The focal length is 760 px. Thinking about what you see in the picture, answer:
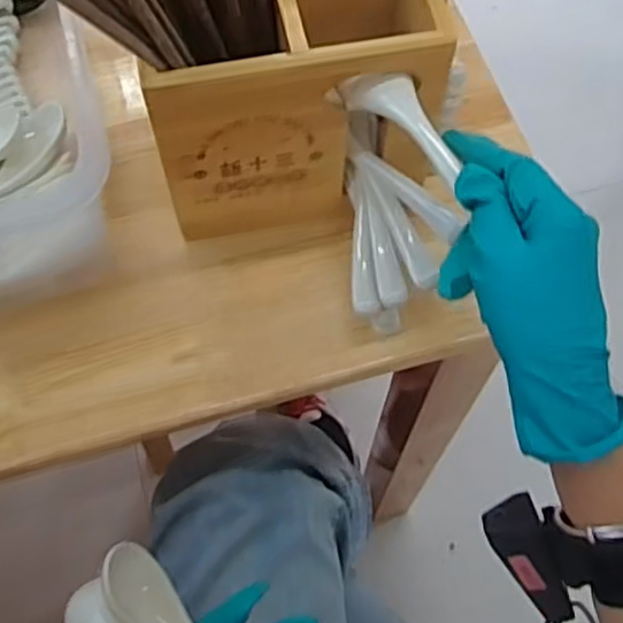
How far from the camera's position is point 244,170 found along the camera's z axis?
0.465 metres

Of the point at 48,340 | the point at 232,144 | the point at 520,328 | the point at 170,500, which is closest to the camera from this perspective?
the point at 520,328

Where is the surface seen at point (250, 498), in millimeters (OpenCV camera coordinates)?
(-43, 129, 520)

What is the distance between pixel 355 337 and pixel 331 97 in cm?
15.1

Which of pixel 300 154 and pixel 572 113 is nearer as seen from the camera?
pixel 300 154

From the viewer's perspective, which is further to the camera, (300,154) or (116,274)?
(116,274)

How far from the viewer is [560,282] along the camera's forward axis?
0.354m

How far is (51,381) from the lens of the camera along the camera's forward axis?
0.478 metres

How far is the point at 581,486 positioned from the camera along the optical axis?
383 mm

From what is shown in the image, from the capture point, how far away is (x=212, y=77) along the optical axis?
1.314 ft

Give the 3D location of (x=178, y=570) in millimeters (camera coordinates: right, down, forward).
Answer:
(-93, 181, 522)

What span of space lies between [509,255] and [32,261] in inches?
11.77

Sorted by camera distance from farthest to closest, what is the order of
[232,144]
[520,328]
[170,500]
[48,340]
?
[170,500] > [48,340] > [232,144] > [520,328]

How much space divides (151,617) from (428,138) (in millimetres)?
290

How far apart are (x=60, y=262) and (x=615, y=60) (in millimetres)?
1859

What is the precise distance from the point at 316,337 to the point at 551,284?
0.179 m

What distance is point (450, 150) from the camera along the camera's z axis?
41.2cm

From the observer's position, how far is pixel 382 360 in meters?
0.491

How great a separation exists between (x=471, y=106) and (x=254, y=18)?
0.669 feet

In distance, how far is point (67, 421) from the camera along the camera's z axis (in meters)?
0.464

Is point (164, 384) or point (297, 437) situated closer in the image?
point (164, 384)

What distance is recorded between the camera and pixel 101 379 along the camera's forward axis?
18.76 inches

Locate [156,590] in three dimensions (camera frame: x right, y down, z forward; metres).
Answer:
(-0.082, 0.148, 0.397)
